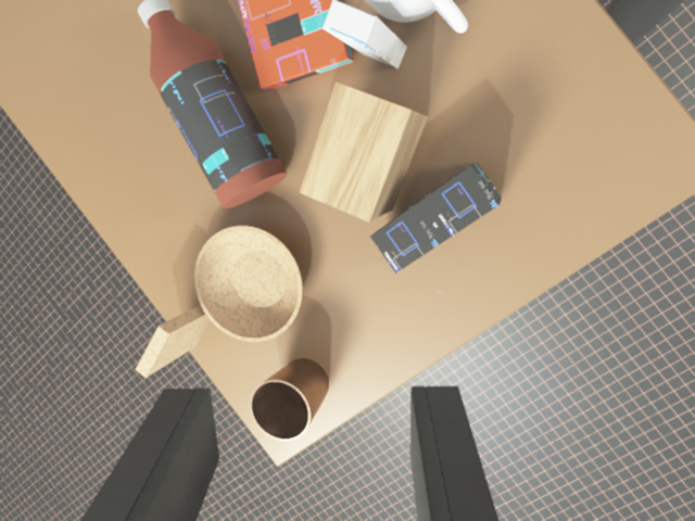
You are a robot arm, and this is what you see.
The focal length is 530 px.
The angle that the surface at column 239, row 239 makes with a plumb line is 47 deg.
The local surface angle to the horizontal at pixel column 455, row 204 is 0 deg.
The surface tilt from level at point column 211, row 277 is 46 deg.
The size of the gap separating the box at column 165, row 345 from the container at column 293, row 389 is 0.095 meters.
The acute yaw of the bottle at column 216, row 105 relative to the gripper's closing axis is 61 deg.
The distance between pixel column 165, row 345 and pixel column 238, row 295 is 0.091 meters.
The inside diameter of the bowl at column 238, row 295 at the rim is 0.111 meters.
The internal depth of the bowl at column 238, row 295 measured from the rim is 0.027 meters.
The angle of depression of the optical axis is 69 deg.
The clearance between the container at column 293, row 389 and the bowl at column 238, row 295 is 0.033 meters.
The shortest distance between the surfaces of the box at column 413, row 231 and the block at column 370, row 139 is 0.009 meters.
